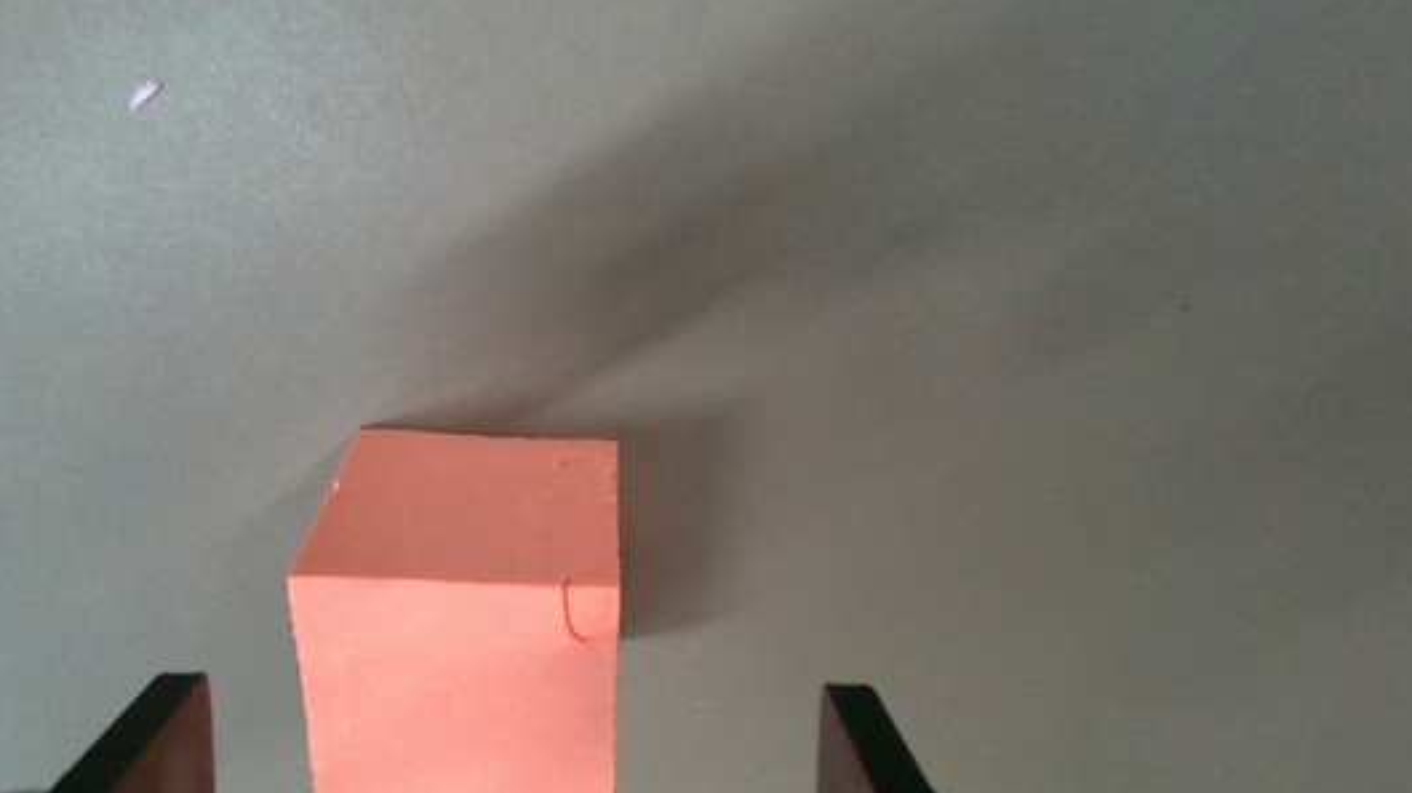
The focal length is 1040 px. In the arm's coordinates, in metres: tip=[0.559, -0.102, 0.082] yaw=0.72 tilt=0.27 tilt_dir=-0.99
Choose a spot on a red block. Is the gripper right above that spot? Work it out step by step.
Red block: pixel (457, 567)
Where the gripper would land: (533, 616)
Error right in the picture: about -0.014 m
Error up in the picture: about 0.008 m
Picture right, in the arm's axes = (cos(yaw), sin(yaw)) = (cos(0.72), sin(0.72)) = (0.752, 0.659)
Picture up, in the arm's axes = (-sin(yaw), cos(yaw)) = (-0.659, 0.752)
Move = error right * picture right + error up * picture up = -0.014 * (0.752, 0.659) + 0.008 * (-0.659, 0.752) = (-0.016, -0.003) m
Target = tip + move = (0.559, -0.102) + (-0.016, -0.003) = (0.543, -0.105) m
Length of the move = sqrt((-0.016)^2 + (-0.003)^2) = 0.016 m
Lined up (within 0.02 m)? 0.016 < 0.02, so yes
